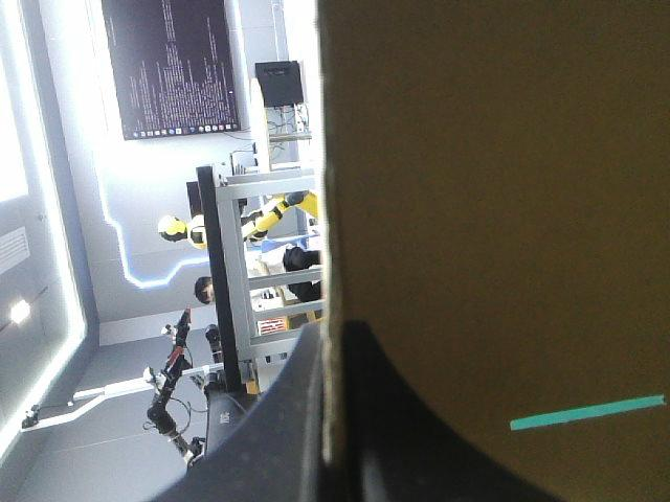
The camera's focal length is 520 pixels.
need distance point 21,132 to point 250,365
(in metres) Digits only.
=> 3.68
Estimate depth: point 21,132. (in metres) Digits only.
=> 4.58
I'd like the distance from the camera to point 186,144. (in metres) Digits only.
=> 5.24
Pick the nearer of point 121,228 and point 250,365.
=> point 250,365
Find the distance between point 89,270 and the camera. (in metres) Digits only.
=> 5.32
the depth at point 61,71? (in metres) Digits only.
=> 4.88
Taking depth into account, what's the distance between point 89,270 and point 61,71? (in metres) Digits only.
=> 1.95
